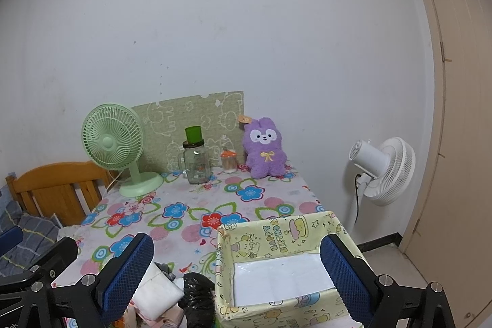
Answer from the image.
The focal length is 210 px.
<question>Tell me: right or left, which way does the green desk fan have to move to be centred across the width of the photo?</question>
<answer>Right</answer>
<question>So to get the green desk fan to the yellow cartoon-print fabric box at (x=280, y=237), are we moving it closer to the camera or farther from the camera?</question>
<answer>Closer</answer>
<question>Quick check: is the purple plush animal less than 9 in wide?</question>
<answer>Yep</answer>
